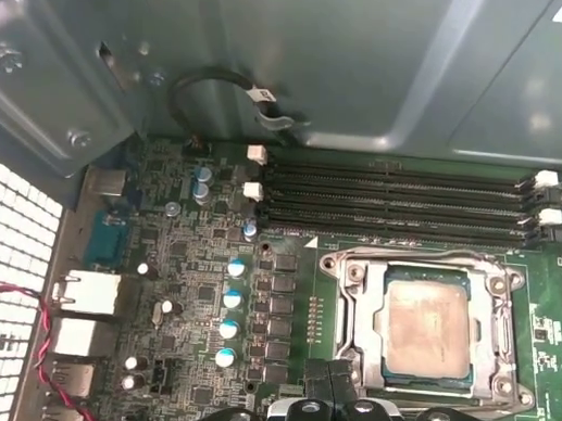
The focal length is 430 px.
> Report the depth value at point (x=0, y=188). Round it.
15 centimetres
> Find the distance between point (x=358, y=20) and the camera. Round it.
15 centimetres
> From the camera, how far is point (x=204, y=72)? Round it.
18 centimetres
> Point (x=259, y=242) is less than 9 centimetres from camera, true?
no
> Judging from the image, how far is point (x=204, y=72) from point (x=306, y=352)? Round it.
13 centimetres
